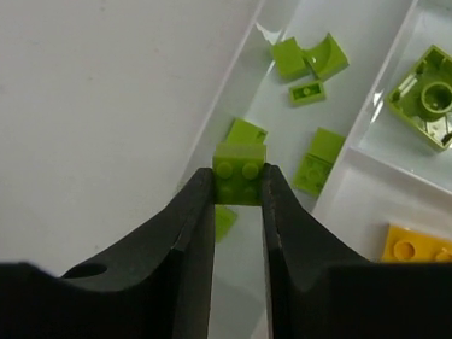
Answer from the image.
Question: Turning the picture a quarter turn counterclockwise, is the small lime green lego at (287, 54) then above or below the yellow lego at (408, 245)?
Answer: below

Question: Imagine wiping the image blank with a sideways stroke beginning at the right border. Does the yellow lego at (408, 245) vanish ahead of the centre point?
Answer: yes

